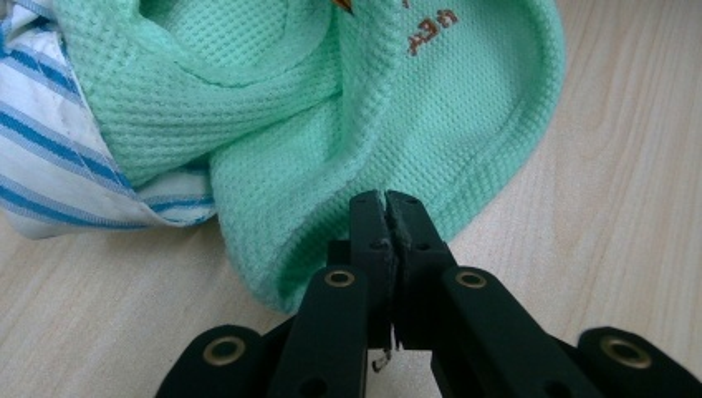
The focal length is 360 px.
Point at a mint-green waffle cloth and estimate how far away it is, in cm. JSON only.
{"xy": [331, 103], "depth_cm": 10.5}
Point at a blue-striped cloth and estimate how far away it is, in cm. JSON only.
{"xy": [67, 191], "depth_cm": 7.6}
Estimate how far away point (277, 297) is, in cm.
7.8
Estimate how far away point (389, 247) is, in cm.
7.3
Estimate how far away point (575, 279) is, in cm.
12.3
